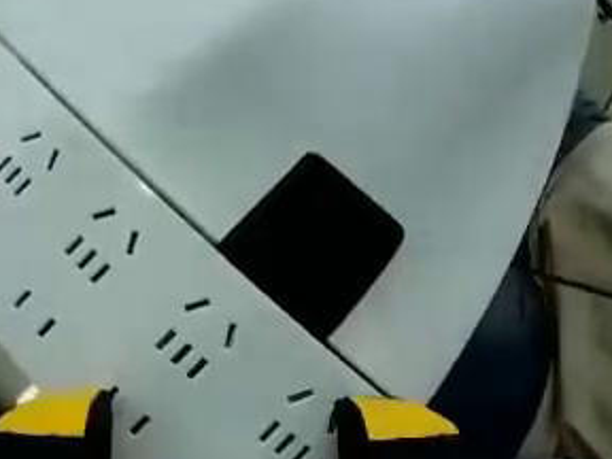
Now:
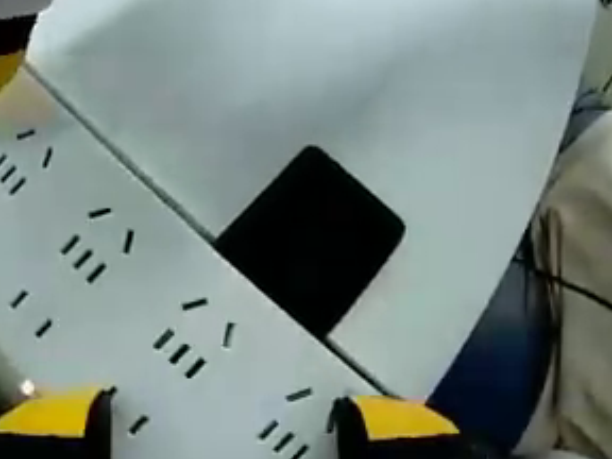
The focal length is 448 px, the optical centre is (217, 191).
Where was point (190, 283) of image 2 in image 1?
[192, 284]
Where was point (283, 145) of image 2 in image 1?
[286, 152]
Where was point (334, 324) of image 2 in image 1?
[335, 326]
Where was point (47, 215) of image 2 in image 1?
[52, 216]
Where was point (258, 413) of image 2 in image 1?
[259, 414]
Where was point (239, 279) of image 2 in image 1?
[241, 281]
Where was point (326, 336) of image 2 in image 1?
[327, 338]
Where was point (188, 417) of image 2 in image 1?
[189, 418]
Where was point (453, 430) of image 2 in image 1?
on the gripper
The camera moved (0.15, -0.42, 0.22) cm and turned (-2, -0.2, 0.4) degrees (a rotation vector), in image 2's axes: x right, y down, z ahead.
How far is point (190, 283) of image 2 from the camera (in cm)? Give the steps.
Same point in image 1: (192, 284)
Lens distortion: small
With the camera's turn undone = (192, 284) rotated by (2, 0.2, -0.4) degrees = (194, 268)
Shift in y = 268 - 283 = -15 px
Pixels from centre = 268 - 191 = 77 px
Depth = (focal length · move down - pixels from centre · move ahead) / shift = (448 · (-0.42) - 77 · 0.22) / (-15) = (-188.16 - 16.94) / (-15) = -205.1 / (-15) = 13.7 cm
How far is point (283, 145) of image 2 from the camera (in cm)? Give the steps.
Same point in image 1: (286, 152)
Lens distortion: small
With the camera's turn undone = (286, 152) rotated by (2, 0.2, -0.4) degrees = (288, 136)
Shift in y = 136 - 145 = -9 px, too small to triangulate
Depth ≈ 16.7 cm
